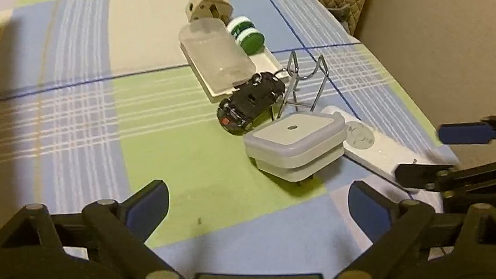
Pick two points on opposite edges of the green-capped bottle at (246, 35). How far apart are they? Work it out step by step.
True span ≈ 4.7 cm
Edges: (232, 18), (260, 51)
Span in the image = √((260 - 232)² + (51 - 18)²) = 43 px
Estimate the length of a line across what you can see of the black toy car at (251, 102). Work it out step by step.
True span ≈ 6.9 cm
Edges: (220, 123), (283, 82)
Span in the image = √((283 - 220)² + (123 - 82)²) = 75 px
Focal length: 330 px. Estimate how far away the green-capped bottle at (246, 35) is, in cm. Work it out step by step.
Distance from the camera = focal length · true span / span in the image = 330 · 4.7 / 43 = 36.1 cm
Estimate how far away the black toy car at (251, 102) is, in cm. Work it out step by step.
Distance from the camera = focal length · true span / span in the image = 330 · 6.9 / 75 = 30.4 cm
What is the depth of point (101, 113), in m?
0.270
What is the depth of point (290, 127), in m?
0.251
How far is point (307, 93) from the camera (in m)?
0.335
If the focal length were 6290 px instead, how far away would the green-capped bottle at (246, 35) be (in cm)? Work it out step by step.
Distance from the camera = focal length · true span / span in the image = 6290 · 4.7 / 43 = 687.5 cm
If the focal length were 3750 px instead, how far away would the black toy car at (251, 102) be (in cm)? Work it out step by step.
Distance from the camera = focal length · true span / span in the image = 3750 · 6.9 / 75 = 345.0 cm
